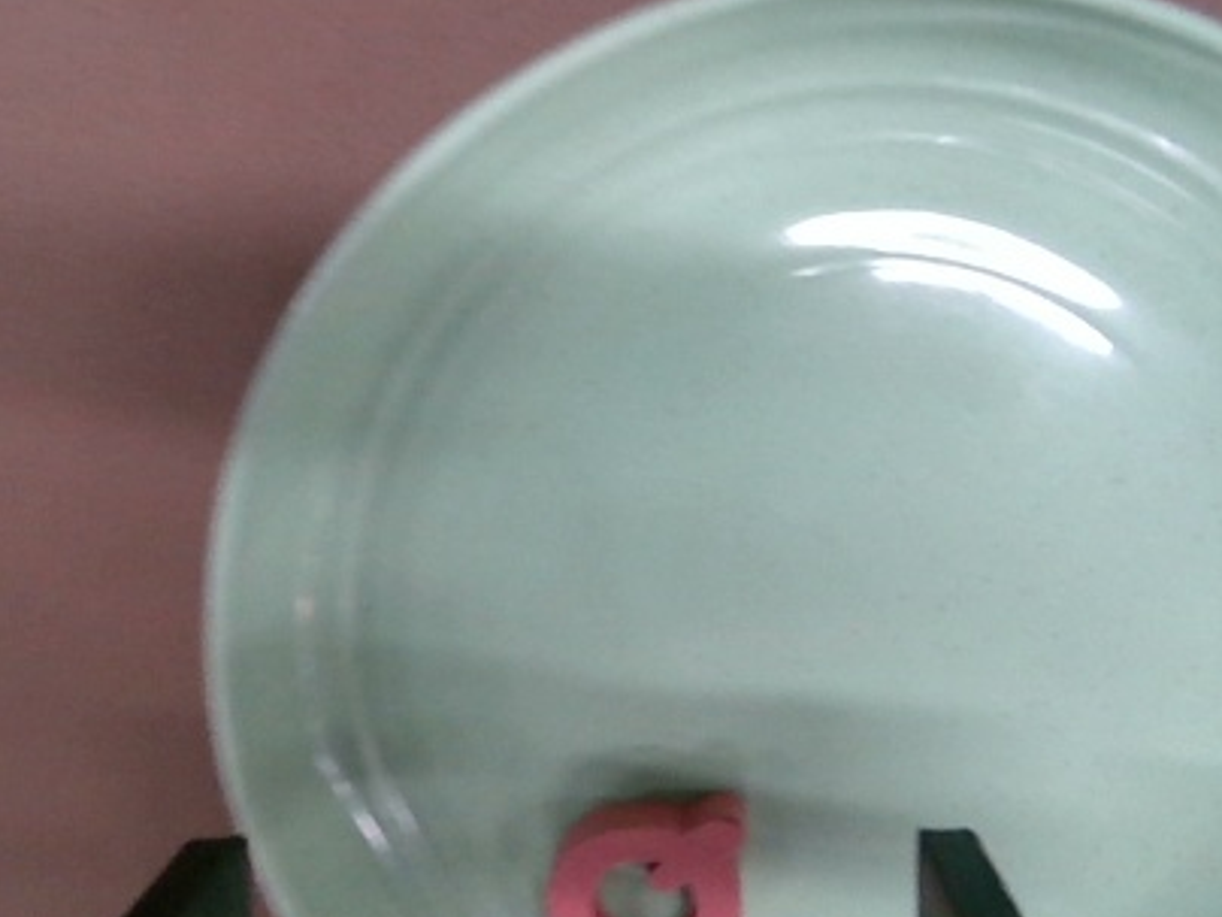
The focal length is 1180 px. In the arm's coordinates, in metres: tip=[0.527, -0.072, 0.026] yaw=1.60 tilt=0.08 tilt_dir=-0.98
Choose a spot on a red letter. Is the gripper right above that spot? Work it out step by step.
Red letter: pixel (648, 897)
Where the gripper would land: (605, 764)
Gap right in the image: about 0.007 m
Gap up in the image: about -0.022 m
Image right, in the arm's axes = (cos(yaw), sin(yaw)) = (cos(1.60), sin(1.60)) = (-0.029, 1.000)
Image up, in the arm's axes = (-sin(yaw), cos(yaw)) = (-1.000, -0.029)
Move = gap right * image right + gap up * image up = 0.007 * (-0.029, 1.000) + (-0.022) * (-1.000, -0.029) = (0.022, 0.008) m
Target = tip + move = (0.527, -0.072) + (0.022, 0.008) = (0.549, -0.064) m
Distance to move = sqrt(0.022^2 + 0.008^2) = 0.023 m
Lined up (within 0.02 m)? 0.023 >= 0.02, so no
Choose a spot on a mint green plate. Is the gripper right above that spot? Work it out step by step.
Mint green plate: pixel (896, 461)
Where the gripper would land: (605, 764)
Gap right in the image: about 0.047 m
Gap up in the image: about 0.052 m
Image right, in the arm's axes = (cos(yaw), sin(yaw)) = (cos(1.60), sin(1.60)) = (-0.029, 1.000)
Image up, in the arm's axes = (-sin(yaw), cos(yaw)) = (-1.000, -0.029)
Move = gap right * image right + gap up * image up = 0.047 * (-0.029, 1.000) + 0.052 * (-1.000, -0.029) = (-0.053, 0.045) m
Target = tip + move = (0.527, -0.072) + (-0.053, 0.045) = (0.474, -0.027) m
Distance to move = sqrt((-0.053)^2 + 0.045^2) = 0.070 m
Lined up (within 0.02 m)? 0.070 >= 0.02, so no
